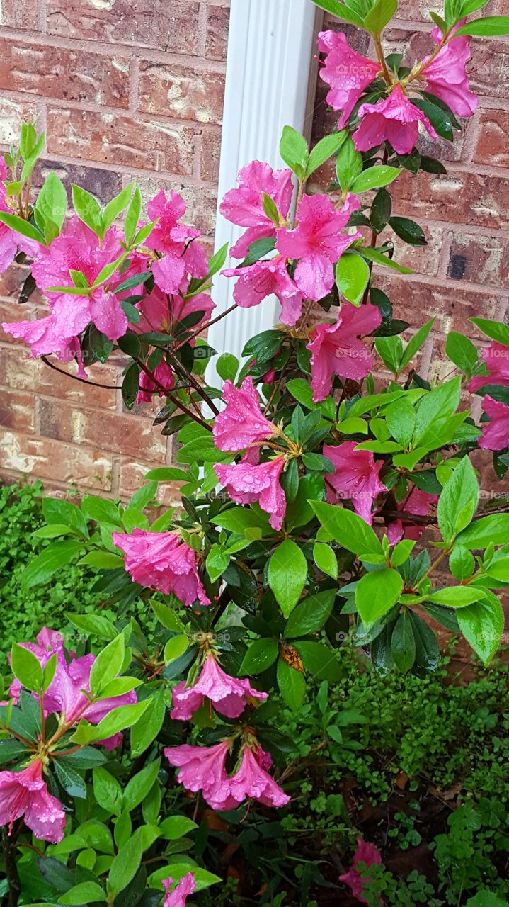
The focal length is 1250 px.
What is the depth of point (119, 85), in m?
1.647
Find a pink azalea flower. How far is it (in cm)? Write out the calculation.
Pixel: (315, 244)
Edges: (310, 298), (321, 195)
Span in the image = sqrt((321 - 310)**2 + (298 - 195)**2) = 104 px
Physical span ~ 8.0 cm
Depth = focal length * physical span / span in the image = 1250 * 8.0 / 104 = 96.2 cm
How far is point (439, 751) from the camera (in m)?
1.678
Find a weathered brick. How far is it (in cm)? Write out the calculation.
Pixel: (122, 141)
Edges: (49, 128), (192, 151)
Span in the image = sqrt((192 - 49)**2 + (151 - 128)**2) = 145 px
Physical span ~ 19.5 cm
Depth = focal length * physical span / span in the image = 1250 * 19.5 / 145 = 168.1 cm
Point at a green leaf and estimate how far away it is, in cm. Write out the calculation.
Pixel: (457, 501)
Edges: (447, 541), (467, 457)
Span in the image = sqrt((467 - 447)**2 + (541 - 457)**2) = 86 px
Physical span ~ 6.2 cm
Depth = focal length * physical span / span in the image = 1250 * 6.2 / 86 = 90.1 cm
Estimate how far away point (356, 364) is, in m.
1.046
